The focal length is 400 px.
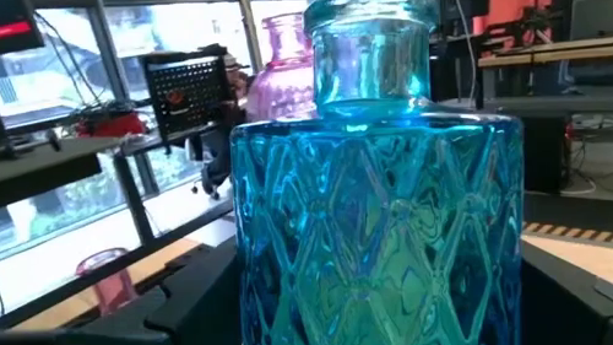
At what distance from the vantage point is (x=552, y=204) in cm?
220.6

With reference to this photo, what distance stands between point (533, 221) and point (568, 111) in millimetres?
734

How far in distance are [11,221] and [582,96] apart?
3.977 metres

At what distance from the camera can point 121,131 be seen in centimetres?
216.9

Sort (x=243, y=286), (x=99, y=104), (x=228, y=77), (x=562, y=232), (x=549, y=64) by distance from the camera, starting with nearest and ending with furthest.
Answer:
(x=243, y=286)
(x=562, y=232)
(x=228, y=77)
(x=99, y=104)
(x=549, y=64)

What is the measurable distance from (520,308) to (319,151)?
0.057 metres

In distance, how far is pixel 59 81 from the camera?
300.2 cm

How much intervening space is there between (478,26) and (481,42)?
0.609 feet

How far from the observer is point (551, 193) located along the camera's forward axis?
2338mm

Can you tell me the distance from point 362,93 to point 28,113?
11.312ft

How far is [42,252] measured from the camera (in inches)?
110.37

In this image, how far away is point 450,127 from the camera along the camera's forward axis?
67mm

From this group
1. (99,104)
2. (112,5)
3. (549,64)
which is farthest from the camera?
(112,5)

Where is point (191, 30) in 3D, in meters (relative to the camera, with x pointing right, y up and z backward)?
(-1.005, 1.253, -3.590)

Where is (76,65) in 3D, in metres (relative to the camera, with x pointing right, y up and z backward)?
(-1.711, 0.795, -3.068)

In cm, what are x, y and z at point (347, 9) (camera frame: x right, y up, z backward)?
(0.8, 3.2, -7.9)

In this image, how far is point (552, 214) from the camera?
2.107 meters

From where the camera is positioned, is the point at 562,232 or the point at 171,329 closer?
the point at 171,329

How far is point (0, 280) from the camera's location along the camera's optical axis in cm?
250.2

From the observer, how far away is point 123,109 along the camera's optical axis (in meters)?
2.208

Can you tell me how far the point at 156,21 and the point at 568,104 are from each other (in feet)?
10.325

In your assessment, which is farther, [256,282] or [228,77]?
[228,77]

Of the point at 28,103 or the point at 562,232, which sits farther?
the point at 28,103
